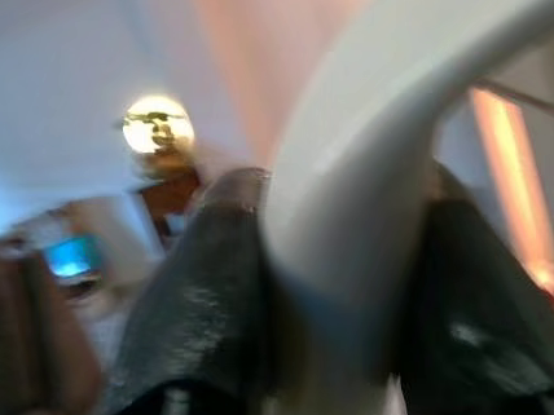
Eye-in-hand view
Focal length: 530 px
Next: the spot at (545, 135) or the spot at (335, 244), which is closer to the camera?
The spot at (335, 244)
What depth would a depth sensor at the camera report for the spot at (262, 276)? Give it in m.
0.07 m
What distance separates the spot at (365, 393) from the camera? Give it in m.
0.08 m
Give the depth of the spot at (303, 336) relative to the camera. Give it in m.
0.07 m
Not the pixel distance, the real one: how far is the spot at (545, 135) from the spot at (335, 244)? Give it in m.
1.11 m
